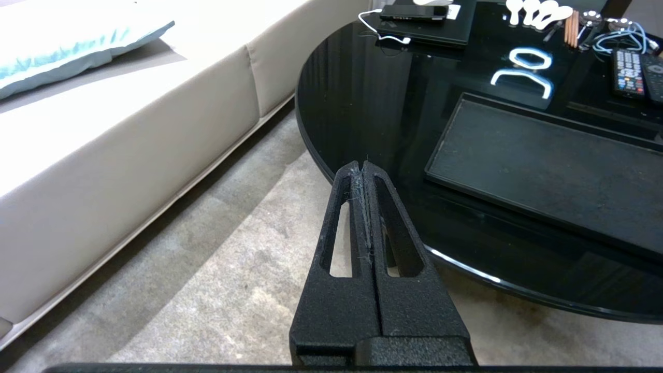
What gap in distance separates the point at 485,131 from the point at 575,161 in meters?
0.14

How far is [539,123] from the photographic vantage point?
1.984 ft

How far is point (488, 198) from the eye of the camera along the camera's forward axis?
0.48 meters

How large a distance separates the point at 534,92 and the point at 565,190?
29.0cm

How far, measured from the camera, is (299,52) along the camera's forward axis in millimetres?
1166

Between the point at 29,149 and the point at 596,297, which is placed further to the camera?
the point at 29,149

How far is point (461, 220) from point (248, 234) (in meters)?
0.68

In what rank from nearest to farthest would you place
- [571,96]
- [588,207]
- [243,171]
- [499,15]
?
[588,207] → [571,96] → [499,15] → [243,171]

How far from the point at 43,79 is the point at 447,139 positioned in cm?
83.1

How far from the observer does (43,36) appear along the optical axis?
68.9cm

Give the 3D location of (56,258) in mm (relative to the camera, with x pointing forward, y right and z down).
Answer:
(675, -558, 131)

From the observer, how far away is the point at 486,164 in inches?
20.97

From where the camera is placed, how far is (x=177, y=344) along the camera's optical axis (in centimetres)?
78.1

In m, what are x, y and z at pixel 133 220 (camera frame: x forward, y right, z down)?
(0.816, -0.487, 0.067)

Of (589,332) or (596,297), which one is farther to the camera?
(589,332)

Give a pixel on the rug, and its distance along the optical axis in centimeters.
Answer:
(217, 289), 86.9 centimeters

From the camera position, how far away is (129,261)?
3.031 ft

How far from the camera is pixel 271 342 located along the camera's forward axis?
78.2cm
